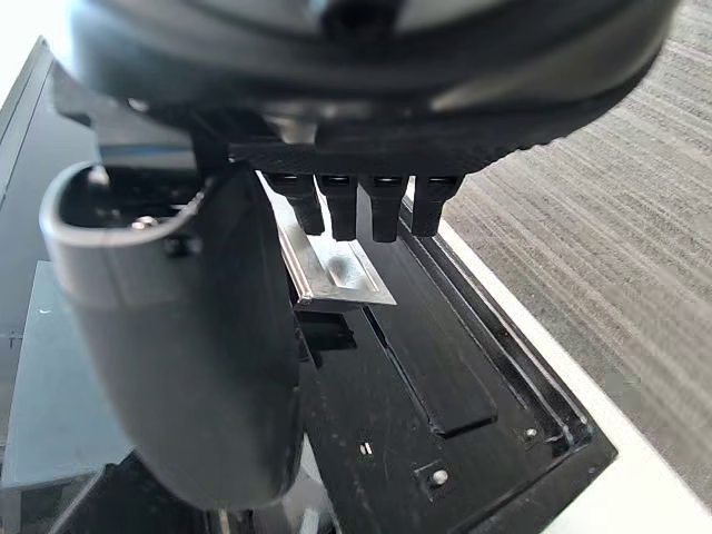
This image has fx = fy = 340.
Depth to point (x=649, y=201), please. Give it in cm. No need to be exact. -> About 55 cm
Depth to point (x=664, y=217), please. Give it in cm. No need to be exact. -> About 53 cm
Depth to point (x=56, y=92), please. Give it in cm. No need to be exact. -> About 4 cm
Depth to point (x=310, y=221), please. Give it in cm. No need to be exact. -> About 15 cm
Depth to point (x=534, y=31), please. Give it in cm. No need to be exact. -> About 4 cm
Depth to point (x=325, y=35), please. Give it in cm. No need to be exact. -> About 4 cm
